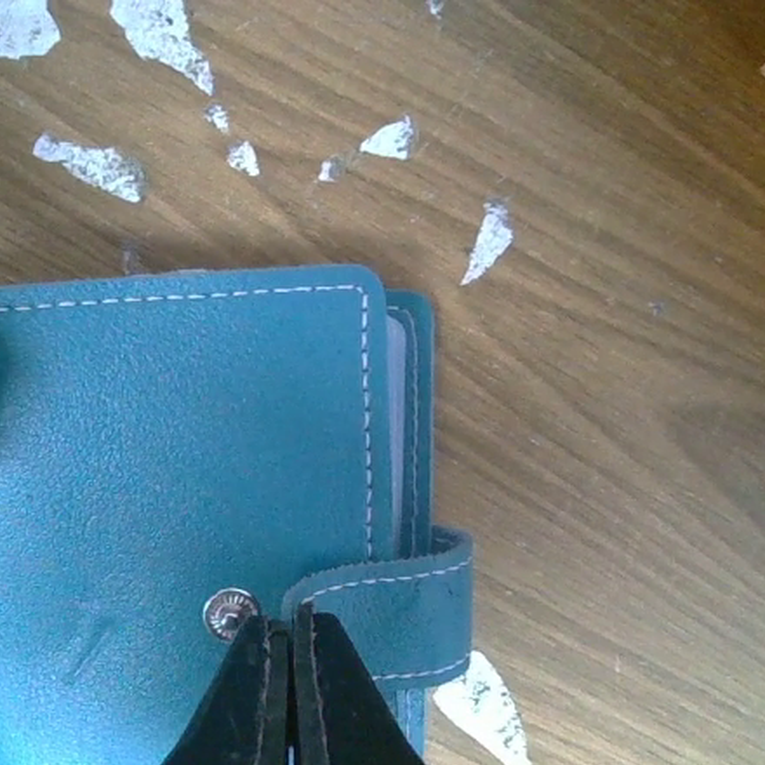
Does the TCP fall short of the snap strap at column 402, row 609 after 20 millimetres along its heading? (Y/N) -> N
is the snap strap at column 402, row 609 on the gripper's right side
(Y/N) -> Y
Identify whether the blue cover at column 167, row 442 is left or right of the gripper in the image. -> Left
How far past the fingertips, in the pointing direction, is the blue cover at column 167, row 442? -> 1.6 centimetres
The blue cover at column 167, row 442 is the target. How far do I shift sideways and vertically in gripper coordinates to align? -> 1.8 centimetres left and 2.5 centimetres up
